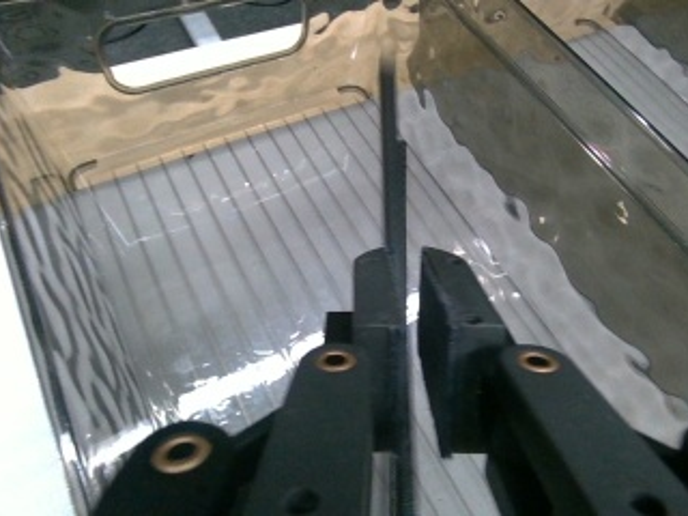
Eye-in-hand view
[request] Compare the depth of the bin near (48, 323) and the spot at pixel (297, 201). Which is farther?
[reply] The spot at pixel (297, 201), I'd say.
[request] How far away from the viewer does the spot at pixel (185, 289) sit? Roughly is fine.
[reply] Estimated at 7 in.
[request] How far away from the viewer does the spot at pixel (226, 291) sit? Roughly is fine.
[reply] Its depth is about 7 in.
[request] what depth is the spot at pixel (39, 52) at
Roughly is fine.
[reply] Approximately 7 in.
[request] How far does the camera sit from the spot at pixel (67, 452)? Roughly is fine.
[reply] About 4 in from the camera.
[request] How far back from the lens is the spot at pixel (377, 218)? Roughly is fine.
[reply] Maybe 8 in.
